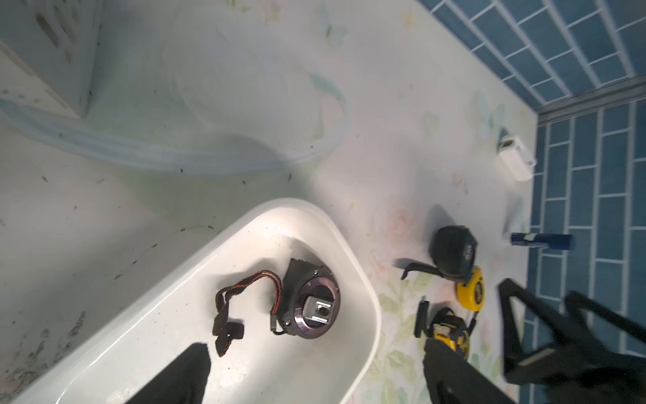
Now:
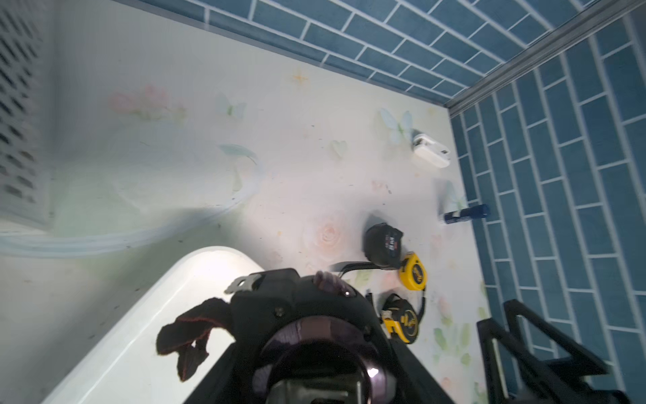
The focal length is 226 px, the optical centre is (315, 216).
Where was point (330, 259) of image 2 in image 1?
[396, 252]
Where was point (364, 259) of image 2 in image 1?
[429, 261]
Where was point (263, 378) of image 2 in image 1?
moved
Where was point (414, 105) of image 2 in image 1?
[508, 100]
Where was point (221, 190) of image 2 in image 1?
[300, 131]
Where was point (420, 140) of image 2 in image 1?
[511, 142]
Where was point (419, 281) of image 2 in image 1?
[478, 301]
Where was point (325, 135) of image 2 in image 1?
[419, 102]
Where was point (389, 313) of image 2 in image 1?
[446, 330]
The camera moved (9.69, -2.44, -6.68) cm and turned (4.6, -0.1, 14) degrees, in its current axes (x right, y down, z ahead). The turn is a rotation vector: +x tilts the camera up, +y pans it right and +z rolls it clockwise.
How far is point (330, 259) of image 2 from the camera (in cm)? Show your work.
Same point in image 1: (396, 252)
Lens distortion: small
With the camera's turn undone = (396, 252) rotated by (-4.6, 0.1, -14) degrees = (406, 250)
Parallax in x = 406 − 330 = 76 px
Pixels from centre = 406 − 315 = 91 px
Depth = (focal length × move right − pixels from centre × move ahead) ÷ parallax = (226 × 9.69 − 91 × (-6.68)) ÷ 76 = (2189.94 − (-607.88)) ÷ 76 = 2797.82 ÷ 76 = 36.8 cm
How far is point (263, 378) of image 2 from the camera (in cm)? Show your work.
Same point in image 1: it moved, so can't triangulate
Depth by eye ≈ 7.4 cm
